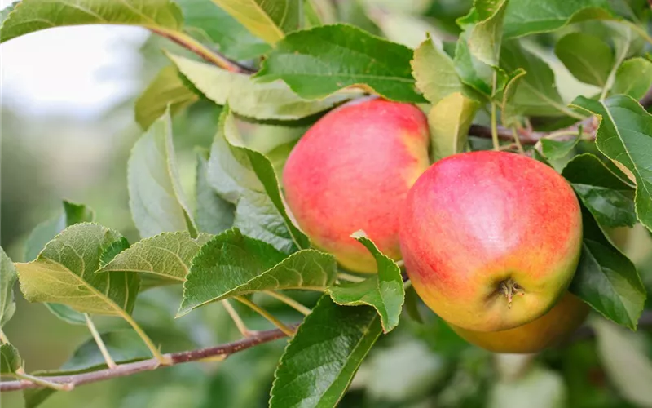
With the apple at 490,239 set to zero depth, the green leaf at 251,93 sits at 3.8 inches.
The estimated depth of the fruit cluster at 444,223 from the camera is 14.9 inches.
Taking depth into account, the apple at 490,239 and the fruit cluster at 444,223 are 0.8 inches apart.
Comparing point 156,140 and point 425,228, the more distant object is point 156,140.
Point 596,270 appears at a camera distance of 16.1 inches.
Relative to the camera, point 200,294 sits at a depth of 14.4 inches.
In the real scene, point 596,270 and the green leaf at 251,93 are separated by 6.8 inches, point to point.
